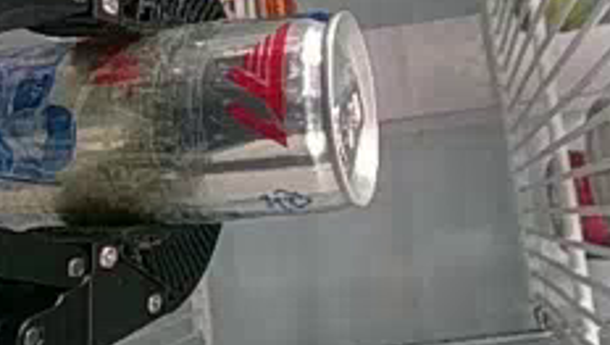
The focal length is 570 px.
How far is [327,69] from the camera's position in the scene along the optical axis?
0.457 ft

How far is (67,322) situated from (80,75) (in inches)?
2.58

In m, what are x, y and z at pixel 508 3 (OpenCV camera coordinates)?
(0.148, -0.123, 0.392)

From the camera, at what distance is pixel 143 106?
5.97 inches

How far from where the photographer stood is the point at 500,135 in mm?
474

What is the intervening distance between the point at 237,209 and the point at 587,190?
21.5 cm

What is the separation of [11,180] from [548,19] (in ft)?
0.841

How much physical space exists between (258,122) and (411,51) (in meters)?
0.374

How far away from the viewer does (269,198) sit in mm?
154

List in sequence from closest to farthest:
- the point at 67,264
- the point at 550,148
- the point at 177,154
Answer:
the point at 67,264, the point at 177,154, the point at 550,148

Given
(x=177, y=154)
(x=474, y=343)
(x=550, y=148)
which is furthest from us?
(x=474, y=343)

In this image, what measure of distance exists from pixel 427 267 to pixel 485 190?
82 mm

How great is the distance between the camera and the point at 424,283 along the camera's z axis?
0.482 meters

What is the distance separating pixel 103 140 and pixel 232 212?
0.037m

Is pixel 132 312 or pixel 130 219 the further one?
pixel 130 219

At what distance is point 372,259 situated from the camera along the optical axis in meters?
0.497

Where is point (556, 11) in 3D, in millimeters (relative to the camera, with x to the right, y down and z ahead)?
(132, -85, 279)

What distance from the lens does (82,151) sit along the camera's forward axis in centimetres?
15.7

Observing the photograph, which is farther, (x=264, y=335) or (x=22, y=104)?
(x=264, y=335)

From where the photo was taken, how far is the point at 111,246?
138 millimetres

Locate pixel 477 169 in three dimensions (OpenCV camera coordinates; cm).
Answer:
(14.8, -0.2, 47.8)

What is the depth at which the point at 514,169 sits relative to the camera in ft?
1.478

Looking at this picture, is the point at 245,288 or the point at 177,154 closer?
the point at 177,154
